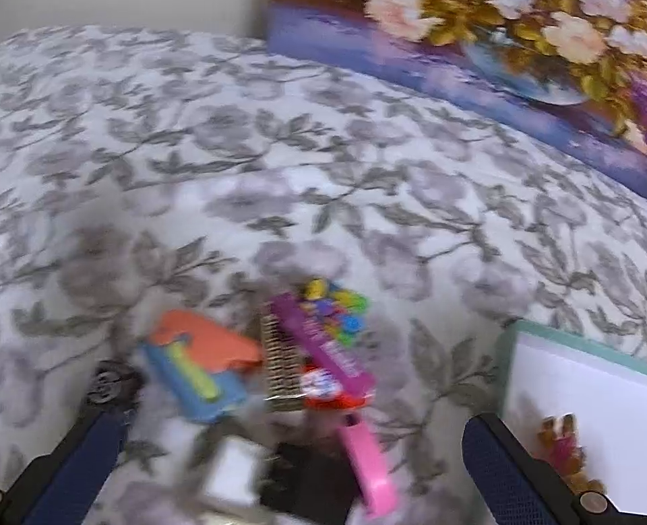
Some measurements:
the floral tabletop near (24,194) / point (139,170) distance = 114 millimeters
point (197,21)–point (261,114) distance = 252 millimeters
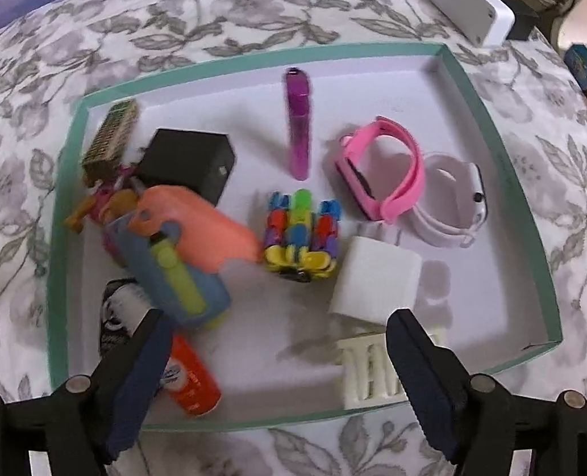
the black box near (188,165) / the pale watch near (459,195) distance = 160 millimeters
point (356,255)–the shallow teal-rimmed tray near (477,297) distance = 86 millimeters
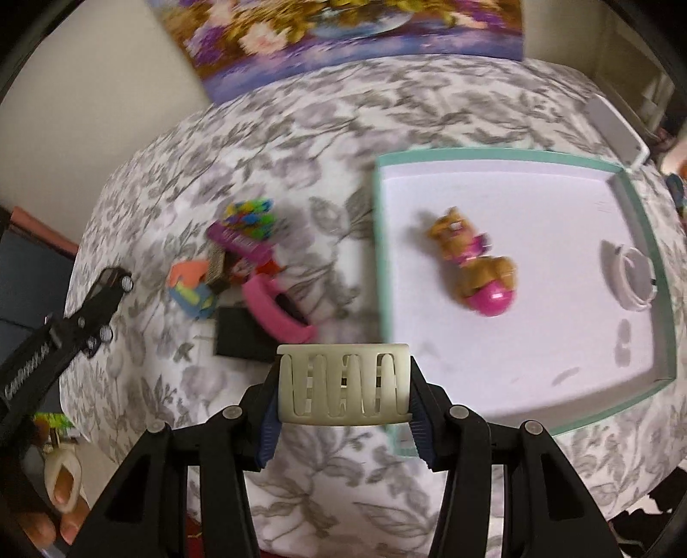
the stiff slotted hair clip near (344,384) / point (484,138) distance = 271 millimeters
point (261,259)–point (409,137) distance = 190 millimeters
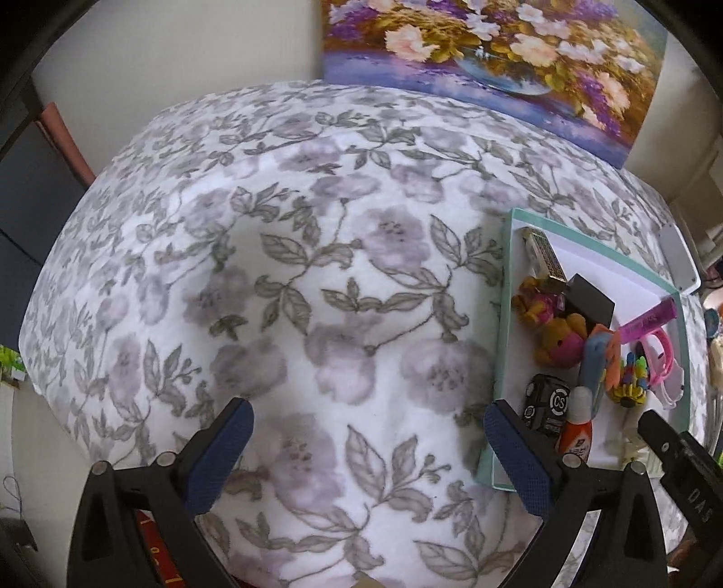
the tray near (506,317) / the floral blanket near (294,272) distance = 169 millimeters
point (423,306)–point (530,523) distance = 200 millimeters
